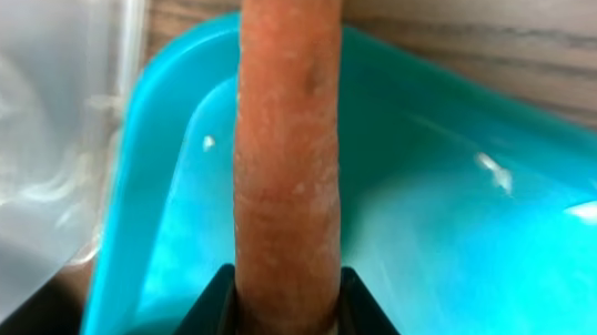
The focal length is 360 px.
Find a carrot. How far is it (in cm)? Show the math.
Position in the image: (287, 200)
Edge pixels: (234, 155), (337, 156)
Size in pixels = sqrt((337 - 234)^2 + (156 - 155)^2) = 103 px
Physical size ≈ 2.2 cm
Distance from the camera = focal length * physical size / size in pixels = 360 * 2.2 / 103 = 7.7 cm
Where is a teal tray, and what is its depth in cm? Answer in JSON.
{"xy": [492, 222], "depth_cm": 10.8}
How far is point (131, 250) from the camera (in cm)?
14.4
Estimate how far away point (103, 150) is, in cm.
13.4
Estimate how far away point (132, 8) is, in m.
0.11
